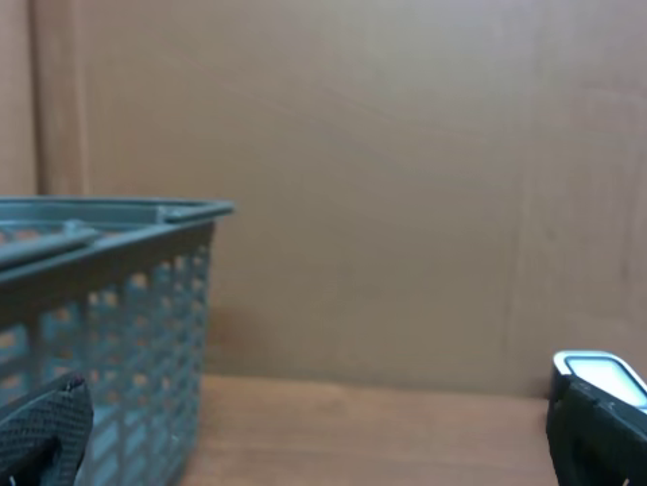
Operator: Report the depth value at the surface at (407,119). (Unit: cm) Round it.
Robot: It's roughly 59 cm from the lens.
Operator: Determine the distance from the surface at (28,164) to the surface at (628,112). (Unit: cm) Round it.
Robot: It comes to 86 cm.
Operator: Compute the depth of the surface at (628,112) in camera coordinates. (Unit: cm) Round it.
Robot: Estimated at 56 cm.
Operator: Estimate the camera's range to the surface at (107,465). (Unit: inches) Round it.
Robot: I'd estimate 11 in.
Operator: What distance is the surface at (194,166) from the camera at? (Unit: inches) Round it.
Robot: Roughly 25 in.
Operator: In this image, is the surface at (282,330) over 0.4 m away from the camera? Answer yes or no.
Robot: Yes.
